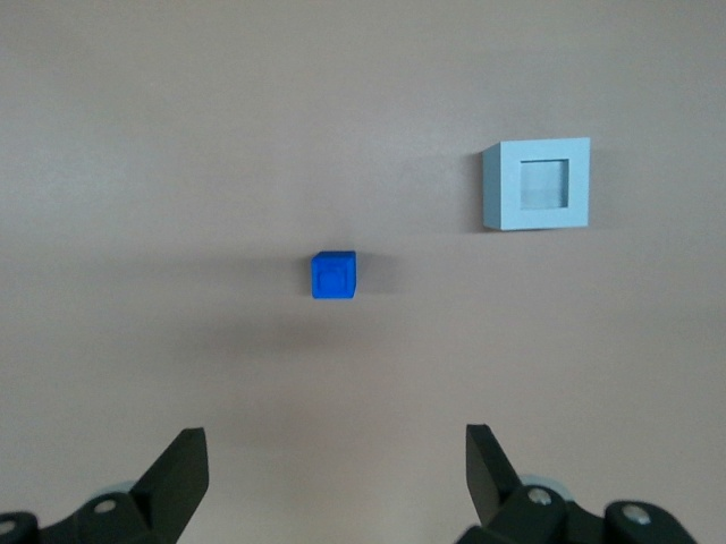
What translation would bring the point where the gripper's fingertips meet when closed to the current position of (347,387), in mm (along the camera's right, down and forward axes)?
(-17, 96, 414)

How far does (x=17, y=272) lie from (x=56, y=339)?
0.098m

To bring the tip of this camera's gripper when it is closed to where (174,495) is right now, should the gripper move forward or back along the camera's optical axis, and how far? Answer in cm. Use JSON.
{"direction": "back", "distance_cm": 3.9}

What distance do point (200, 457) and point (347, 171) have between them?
1.433ft

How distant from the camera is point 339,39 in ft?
1.665

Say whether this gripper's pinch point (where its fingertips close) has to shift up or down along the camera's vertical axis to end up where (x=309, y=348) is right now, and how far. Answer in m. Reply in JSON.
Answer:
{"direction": "down", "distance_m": 0.044}

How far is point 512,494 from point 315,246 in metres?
0.462

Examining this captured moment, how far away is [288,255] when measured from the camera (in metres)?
0.545

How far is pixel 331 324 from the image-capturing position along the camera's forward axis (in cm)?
55.7

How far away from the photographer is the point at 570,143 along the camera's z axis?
1.452 ft

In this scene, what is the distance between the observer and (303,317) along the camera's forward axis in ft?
1.826

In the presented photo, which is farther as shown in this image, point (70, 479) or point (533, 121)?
point (70, 479)

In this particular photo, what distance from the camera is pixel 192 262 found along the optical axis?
0.550 meters

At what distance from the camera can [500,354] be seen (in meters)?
0.558

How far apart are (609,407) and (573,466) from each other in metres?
0.094

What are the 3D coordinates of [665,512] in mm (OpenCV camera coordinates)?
(60, 49, 88)

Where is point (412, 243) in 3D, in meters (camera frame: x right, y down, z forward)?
(0.054, -0.036, 0.539)

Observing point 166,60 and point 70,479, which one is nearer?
point 166,60

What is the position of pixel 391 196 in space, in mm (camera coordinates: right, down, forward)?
(29, -92, 532)

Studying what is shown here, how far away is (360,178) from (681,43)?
403 mm

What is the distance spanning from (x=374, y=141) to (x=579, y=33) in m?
0.266

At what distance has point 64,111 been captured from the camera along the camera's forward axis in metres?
0.526

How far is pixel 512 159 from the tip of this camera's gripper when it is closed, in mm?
372

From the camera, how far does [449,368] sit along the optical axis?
0.563 m

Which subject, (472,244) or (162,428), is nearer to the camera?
(472,244)
